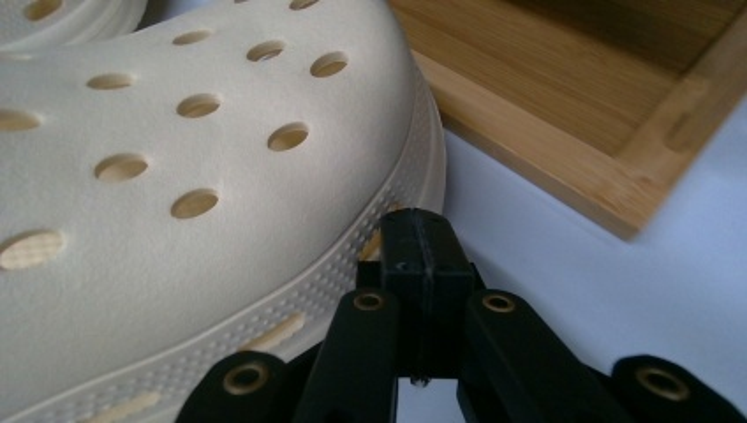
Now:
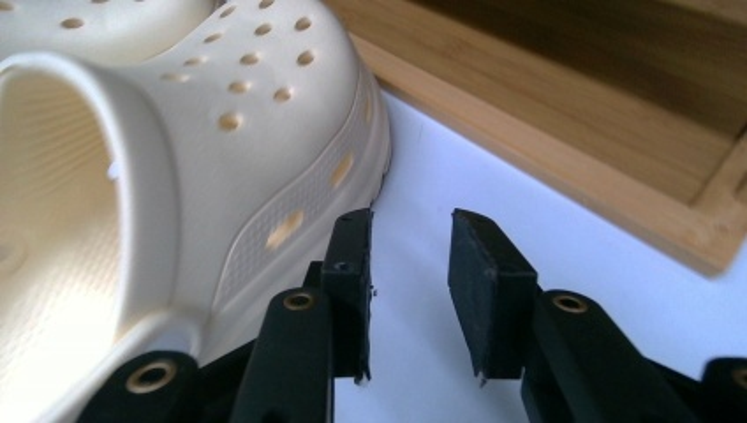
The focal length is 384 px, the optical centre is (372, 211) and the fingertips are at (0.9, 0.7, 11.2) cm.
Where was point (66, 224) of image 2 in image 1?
out of view
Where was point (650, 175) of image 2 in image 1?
[575, 120]
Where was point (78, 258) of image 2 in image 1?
out of view
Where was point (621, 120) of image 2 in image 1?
[551, 58]
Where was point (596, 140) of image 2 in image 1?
[519, 81]
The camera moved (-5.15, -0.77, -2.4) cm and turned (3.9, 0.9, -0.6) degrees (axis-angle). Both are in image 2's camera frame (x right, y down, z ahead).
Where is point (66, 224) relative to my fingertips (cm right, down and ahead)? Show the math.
Same point in image 1: out of view, so can't triangulate
Depth by eye ≈ 14.8 cm
Right of the camera ≈ -12.0 cm
Down from the camera ≈ 0.5 cm
Offset = (right, down, depth) − fingertips = (-12.0, 0.5, 14.8) − (0.9, 0.7, 11.2) = (-12.9, -0.2, 3.6) cm
If I closed now, would that point be between the fingertips? no
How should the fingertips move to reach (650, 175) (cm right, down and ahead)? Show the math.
Same point in image 1: (575, 120)
Lens distortion: small
Corrected for the turn = (575, 120) rotated by (-3.9, -0.9, 0.6) degrees = (565, 150)
Parallax in x = 565 − 650 = -85 px
Pixels from centre = 565 − 372 = 193 px
Depth = (focal length × move right − pixels from centre × move ahead) / parallax = (384 × (-5.15) − 193 × (-2.4)) / (-85) = (-1977.6 − (-463.2)) / (-85) = -1514.4 / (-85) = 17.8 cm
Right of the camera = (x − centre x) × depth / focal length = (650 − 372) × 17.8 / 384 = 12.9 cm
Down from the camera = (y − centre y) × depth / focal length = (175 − 211) × 17.8 / 384 = -1.7 cm
Offset = (right, down, depth) − fingertips = (12.9, -1.7, 17.8) − (0.9, 0.7, 11.2) = (12.0, -2.4, 6.6) cm
If I closed now, would that point be between the fingertips? no
